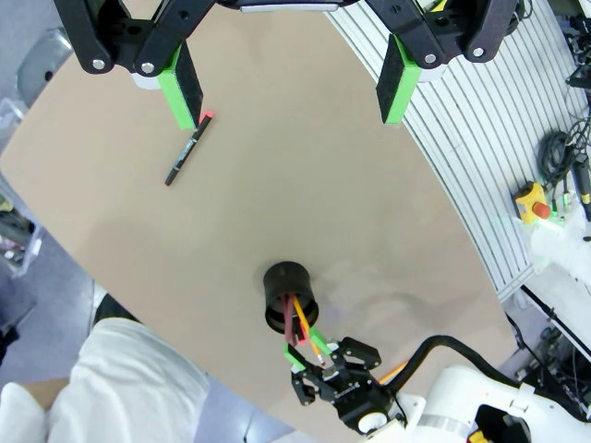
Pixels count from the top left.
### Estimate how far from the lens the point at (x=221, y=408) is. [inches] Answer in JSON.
{"value_in": 78.9}

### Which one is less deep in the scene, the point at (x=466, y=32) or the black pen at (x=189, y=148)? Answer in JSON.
{"value": "point at (x=466, y=32)"}

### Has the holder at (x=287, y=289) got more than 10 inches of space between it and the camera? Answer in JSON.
{"value": true}

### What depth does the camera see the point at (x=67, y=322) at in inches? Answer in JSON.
{"value_in": 64.5}

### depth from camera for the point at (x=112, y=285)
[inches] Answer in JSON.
{"value_in": 21.8}

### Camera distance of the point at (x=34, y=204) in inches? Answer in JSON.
{"value_in": 19.0}

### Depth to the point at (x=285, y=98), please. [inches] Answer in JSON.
{"value_in": 19.0}

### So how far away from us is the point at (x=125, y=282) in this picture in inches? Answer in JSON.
{"value_in": 21.9}

